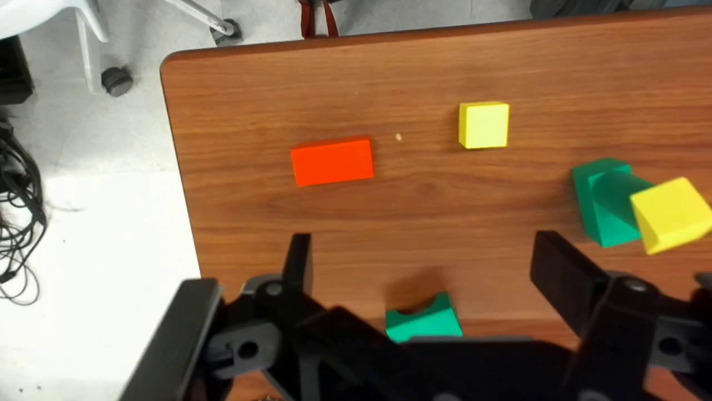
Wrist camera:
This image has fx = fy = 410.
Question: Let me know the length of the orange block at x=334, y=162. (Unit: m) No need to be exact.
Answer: about 0.06m

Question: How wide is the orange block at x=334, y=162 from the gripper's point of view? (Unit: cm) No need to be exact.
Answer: about 3cm

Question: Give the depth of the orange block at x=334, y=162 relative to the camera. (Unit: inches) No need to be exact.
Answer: about 12in

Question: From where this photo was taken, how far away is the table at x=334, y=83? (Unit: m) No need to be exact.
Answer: about 0.32m

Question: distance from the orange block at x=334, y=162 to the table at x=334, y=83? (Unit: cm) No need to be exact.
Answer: about 7cm

